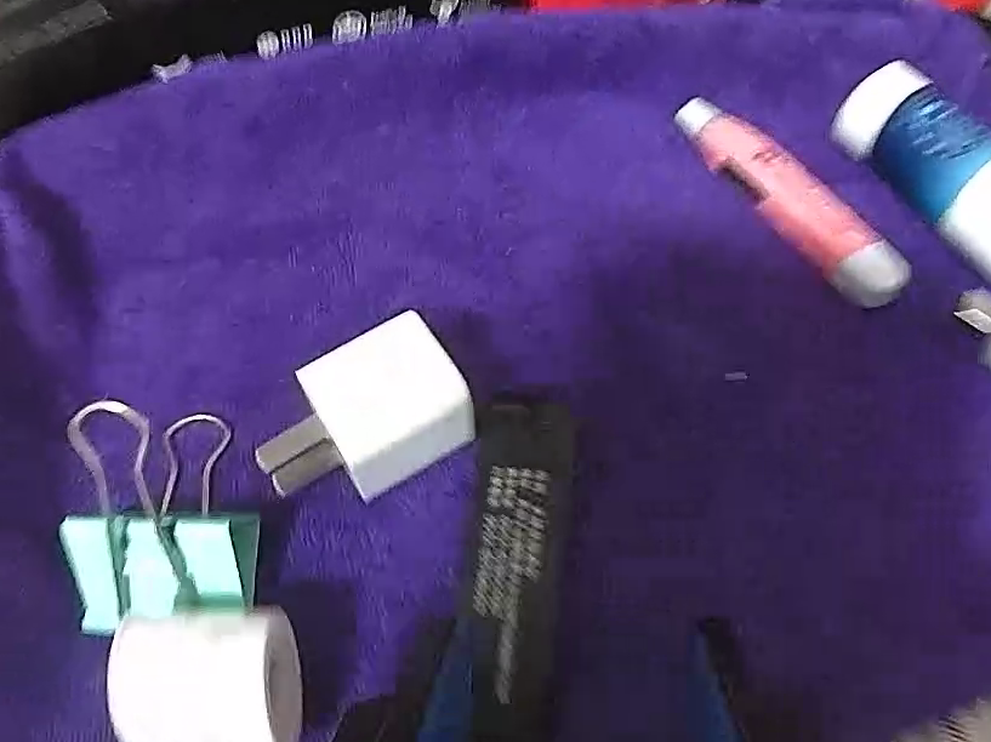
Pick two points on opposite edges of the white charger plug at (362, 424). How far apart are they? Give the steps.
Physical size ≈ 3.0 cm
Endpoints: (323, 355), (396, 482)
Apparent size = sqrt((396 - 323)^2 + (482 - 355)^2) = 146 px
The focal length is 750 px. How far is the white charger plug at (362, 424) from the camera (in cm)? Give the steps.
Distance from the camera = focal length * physical size / apparent size = 750 * 3.0 / 146 = 15.4 cm
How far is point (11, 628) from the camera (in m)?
0.122
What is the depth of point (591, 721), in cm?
14.3
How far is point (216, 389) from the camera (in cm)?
17.0
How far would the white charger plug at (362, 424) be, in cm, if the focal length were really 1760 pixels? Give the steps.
Distance from the camera = focal length * physical size / apparent size = 1760 * 3.0 / 146 = 36.2 cm
